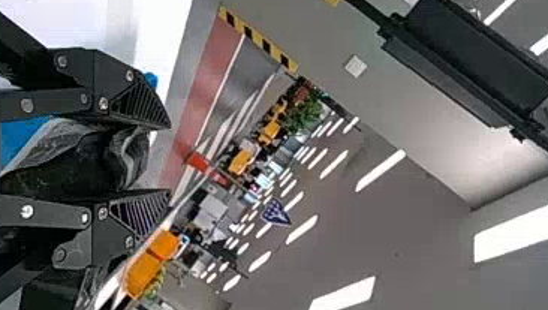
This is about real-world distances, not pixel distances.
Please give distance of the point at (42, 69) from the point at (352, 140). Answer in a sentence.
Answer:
As the crow flies, the point at (42, 69) to the point at (352, 140) is 8.26 m.
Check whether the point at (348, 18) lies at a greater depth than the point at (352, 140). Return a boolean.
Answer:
False
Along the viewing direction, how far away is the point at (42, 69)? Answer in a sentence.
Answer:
From the viewpoint of this photo, the point at (42, 69) is 0.21 m away.
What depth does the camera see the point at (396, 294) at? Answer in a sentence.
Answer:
Relative to the camera, the point at (396, 294) sits at a depth of 2.80 m.
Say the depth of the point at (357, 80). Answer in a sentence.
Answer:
The distance from the camera to the point at (357, 80) is 2.50 m.
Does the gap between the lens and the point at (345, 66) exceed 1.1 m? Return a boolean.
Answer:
True
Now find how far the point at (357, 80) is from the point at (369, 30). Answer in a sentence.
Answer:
The vector from the point at (369, 30) to the point at (357, 80) has a length of 0.38 m.
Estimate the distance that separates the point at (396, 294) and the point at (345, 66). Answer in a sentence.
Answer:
The distance separating the point at (396, 294) and the point at (345, 66) is roughly 1.98 m.
